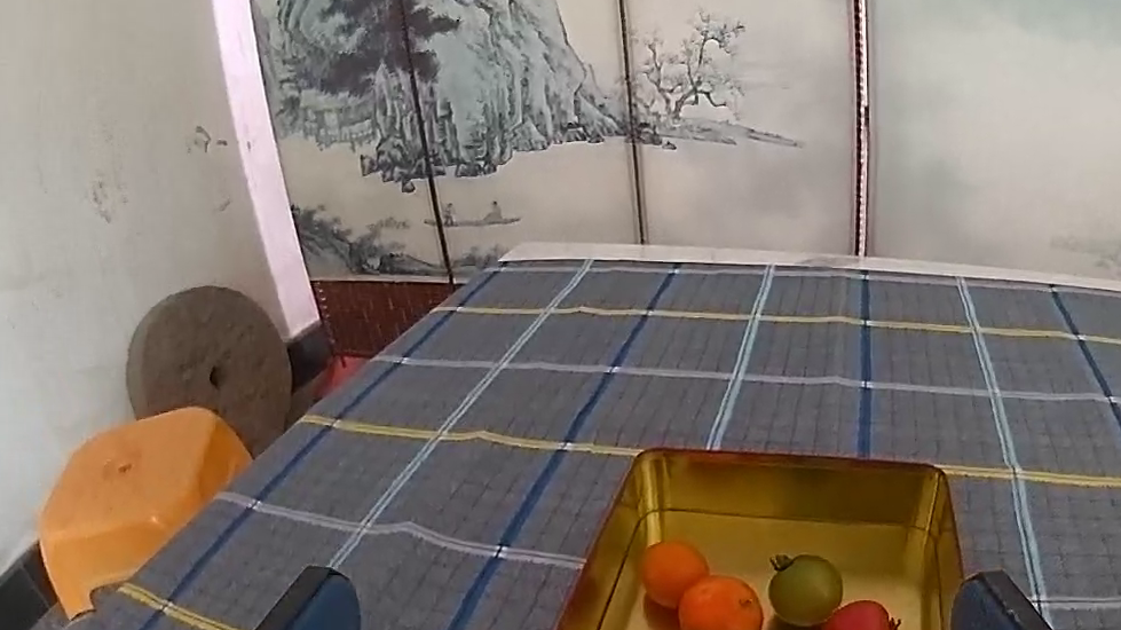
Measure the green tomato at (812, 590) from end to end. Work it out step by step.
Actual size ≈ 3.6 cm
Edges: (768, 590), (842, 590)
Apparent size = 842 − 768 = 74 px
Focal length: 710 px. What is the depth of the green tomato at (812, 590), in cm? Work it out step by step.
Distance from the camera = focal length × actual size / apparent size = 710 × 3.6 / 74 = 34.5 cm
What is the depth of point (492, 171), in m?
1.45
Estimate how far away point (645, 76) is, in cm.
123.8
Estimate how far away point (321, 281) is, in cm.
177.1
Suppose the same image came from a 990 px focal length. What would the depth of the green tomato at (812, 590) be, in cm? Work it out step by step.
Distance from the camera = focal length × actual size / apparent size = 990 × 3.6 / 74 = 48.2 cm
